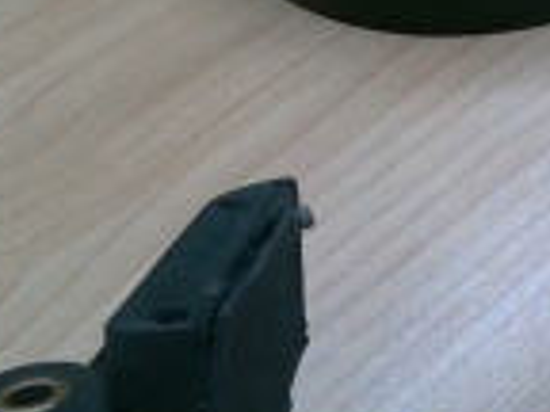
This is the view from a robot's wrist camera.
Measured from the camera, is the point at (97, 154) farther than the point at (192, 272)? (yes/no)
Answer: yes
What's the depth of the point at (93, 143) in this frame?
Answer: 8.2 inches
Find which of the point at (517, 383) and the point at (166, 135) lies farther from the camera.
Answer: the point at (166, 135)
